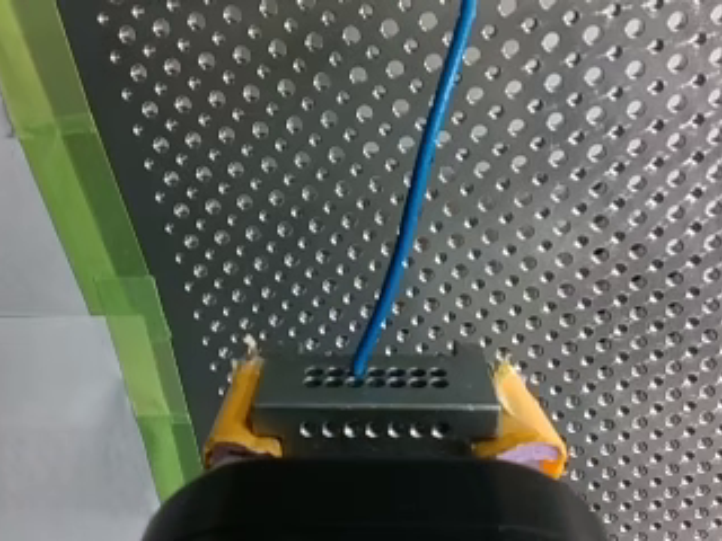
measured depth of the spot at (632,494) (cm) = 46.0
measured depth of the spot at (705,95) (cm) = 34.9
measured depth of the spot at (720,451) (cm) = 44.3
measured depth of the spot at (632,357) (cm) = 41.6
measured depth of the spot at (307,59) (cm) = 36.5
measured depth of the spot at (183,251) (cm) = 42.2
